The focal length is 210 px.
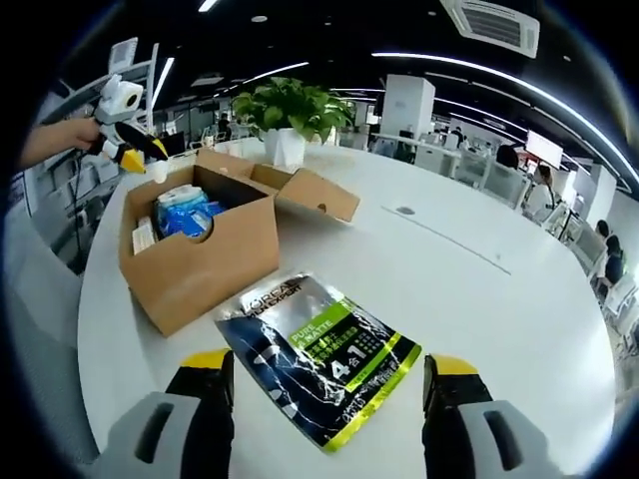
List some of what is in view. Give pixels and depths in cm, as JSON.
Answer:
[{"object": "dark pouch", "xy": [320, 368], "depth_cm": 15.1}, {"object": "white table", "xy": [480, 299], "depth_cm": 22.1}, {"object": "open shoe box", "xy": [201, 254], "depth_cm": 15.4}]

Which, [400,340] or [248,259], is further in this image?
[248,259]

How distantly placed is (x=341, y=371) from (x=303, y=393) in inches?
1.41

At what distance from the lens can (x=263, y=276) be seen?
0.228 m

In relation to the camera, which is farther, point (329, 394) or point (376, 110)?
point (376, 110)

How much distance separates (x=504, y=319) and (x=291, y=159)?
0.702m

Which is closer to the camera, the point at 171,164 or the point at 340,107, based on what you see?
the point at 340,107

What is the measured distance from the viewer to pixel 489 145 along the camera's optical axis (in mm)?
4198

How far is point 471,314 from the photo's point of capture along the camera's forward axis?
0.661 ft

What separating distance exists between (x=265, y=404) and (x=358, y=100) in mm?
6935

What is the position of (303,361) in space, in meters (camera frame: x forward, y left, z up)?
(0.154, 0.021, -0.084)

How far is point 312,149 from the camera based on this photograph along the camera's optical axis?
0.942 metres

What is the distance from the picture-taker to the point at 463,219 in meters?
0.426

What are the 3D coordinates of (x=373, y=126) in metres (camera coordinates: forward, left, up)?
(4.976, -1.245, 3.653)

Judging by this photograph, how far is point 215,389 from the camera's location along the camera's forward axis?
6.6 centimetres

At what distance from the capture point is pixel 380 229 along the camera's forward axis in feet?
1.116

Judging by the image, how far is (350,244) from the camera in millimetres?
295

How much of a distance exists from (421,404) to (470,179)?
3041mm
